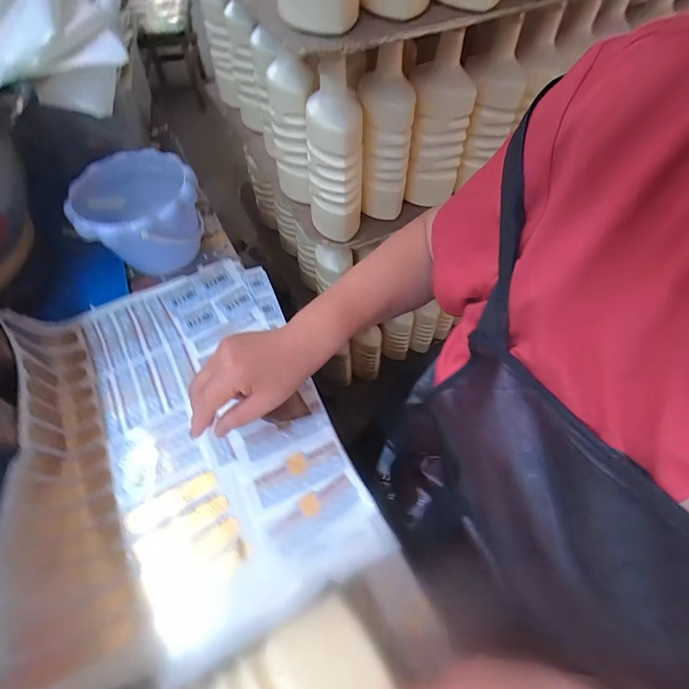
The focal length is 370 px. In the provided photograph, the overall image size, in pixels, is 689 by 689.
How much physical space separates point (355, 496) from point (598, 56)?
1.275ft

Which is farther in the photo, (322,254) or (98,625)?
(322,254)

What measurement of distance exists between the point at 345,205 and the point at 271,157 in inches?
10.50

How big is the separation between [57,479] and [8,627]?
0.121m

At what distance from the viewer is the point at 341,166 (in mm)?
460

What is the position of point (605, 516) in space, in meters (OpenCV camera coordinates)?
(0.153, 0.101, 0.216)

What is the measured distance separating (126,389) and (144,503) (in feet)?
0.471

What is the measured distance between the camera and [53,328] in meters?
0.494

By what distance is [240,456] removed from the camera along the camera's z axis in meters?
0.410

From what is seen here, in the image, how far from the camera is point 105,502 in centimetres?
38.4

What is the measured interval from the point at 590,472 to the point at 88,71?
27.06 inches

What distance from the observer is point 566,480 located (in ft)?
0.749

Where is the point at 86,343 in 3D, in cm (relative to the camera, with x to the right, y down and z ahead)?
(-34.1, -0.2, 49.0)

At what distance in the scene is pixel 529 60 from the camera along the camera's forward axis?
0.511 metres

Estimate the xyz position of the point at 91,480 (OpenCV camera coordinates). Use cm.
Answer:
(-27.1, 14.6, 39.6)

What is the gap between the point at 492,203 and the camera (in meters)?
0.288

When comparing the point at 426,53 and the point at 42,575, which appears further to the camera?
the point at 426,53

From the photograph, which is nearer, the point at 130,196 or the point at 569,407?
the point at 569,407

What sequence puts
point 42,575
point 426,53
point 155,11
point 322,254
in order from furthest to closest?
1. point 155,11
2. point 322,254
3. point 426,53
4. point 42,575

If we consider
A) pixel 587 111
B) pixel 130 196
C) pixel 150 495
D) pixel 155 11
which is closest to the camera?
pixel 587 111

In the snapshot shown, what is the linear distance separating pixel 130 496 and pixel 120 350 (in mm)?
190

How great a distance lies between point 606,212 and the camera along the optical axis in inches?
7.53

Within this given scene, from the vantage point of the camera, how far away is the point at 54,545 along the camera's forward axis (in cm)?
33.9
